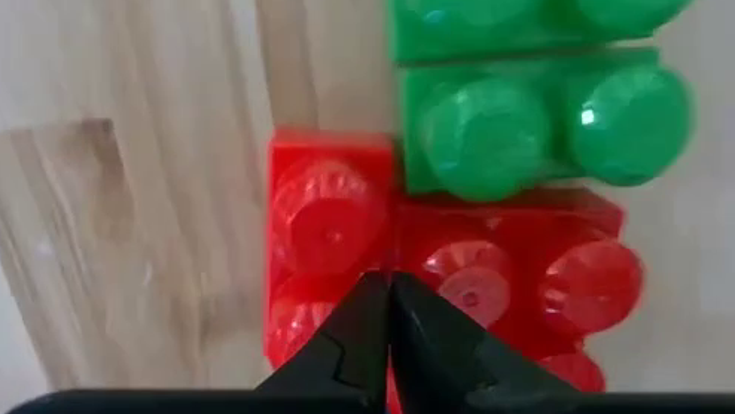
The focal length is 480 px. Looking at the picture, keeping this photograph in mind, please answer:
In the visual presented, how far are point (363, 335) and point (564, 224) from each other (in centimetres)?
7.0

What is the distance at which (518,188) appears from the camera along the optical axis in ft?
0.356

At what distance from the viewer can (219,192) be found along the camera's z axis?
0.457ft

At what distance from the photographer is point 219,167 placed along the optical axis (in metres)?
0.137

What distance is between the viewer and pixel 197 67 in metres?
0.127

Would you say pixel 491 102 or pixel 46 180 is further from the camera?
pixel 46 180

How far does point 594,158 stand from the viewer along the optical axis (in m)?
0.107

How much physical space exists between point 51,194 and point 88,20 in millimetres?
50

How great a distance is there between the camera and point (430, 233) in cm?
11.7

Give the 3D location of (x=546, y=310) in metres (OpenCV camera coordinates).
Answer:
(0.044, 0.025, 0.120)

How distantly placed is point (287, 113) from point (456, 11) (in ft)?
0.187

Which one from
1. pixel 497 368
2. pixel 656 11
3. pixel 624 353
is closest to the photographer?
pixel 497 368

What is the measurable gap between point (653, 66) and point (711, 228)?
0.087 m

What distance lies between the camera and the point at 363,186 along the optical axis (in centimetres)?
10.5

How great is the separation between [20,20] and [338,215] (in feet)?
0.317

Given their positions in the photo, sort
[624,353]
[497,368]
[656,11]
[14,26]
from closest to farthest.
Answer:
[497,368], [656,11], [14,26], [624,353]

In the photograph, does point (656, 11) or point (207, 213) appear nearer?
point (656, 11)

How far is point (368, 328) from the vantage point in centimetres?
7.6

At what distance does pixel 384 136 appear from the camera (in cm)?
13.5

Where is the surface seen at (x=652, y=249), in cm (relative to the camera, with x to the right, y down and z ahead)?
(9.4, 1.4, 16.2)

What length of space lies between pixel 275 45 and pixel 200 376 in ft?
0.362

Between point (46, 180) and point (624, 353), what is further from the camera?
point (624, 353)

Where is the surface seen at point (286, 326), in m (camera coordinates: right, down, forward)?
(-0.019, 0.028, 0.110)
